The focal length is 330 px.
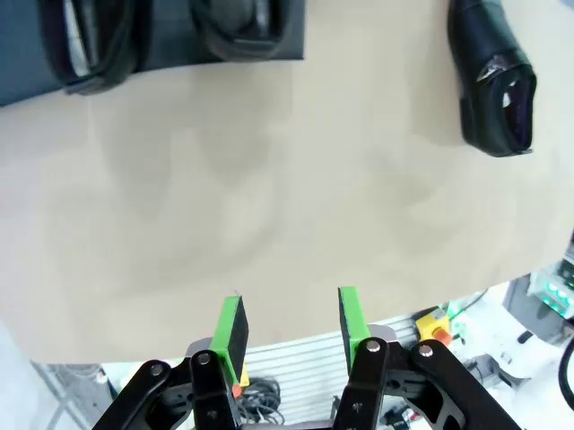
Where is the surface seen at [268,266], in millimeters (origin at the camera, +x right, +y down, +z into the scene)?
(-25, 61, 420)

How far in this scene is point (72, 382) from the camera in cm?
148.2

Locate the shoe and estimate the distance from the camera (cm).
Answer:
(493, 85), 31.7 cm

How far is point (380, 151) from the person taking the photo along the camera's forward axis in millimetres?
394

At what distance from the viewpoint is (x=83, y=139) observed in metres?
0.302

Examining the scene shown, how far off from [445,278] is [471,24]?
1.338 ft

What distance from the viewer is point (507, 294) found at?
31.83 inches

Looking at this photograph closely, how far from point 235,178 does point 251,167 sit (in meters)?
0.023

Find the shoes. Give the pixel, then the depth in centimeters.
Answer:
(91,46), 18.6 centimeters

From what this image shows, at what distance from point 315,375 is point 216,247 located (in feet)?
1.743

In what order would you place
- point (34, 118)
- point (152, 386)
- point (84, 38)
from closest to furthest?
point (152, 386), point (84, 38), point (34, 118)

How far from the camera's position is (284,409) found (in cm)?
78.4

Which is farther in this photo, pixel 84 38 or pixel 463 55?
pixel 463 55

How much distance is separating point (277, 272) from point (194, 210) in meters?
0.139

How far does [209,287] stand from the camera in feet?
1.353

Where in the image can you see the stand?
(171,46)

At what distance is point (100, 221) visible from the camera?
13.48 inches

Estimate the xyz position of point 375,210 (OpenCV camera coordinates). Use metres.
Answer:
(0.117, -0.013, 0.426)

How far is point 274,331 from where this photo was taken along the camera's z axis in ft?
1.540

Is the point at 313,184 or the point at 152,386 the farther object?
the point at 313,184
